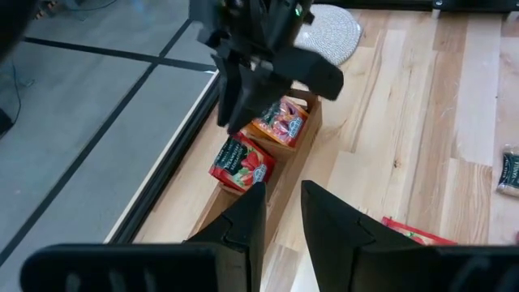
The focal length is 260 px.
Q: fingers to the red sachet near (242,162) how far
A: 220 millimeters.
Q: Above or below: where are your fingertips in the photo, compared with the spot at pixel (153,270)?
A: Above.
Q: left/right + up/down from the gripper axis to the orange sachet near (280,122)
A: Right 15 millimeters, then down 31 millimeters.
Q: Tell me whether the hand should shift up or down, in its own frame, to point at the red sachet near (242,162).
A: Down.
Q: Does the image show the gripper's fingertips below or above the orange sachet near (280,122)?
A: Below.
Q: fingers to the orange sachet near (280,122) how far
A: 243 millimeters.
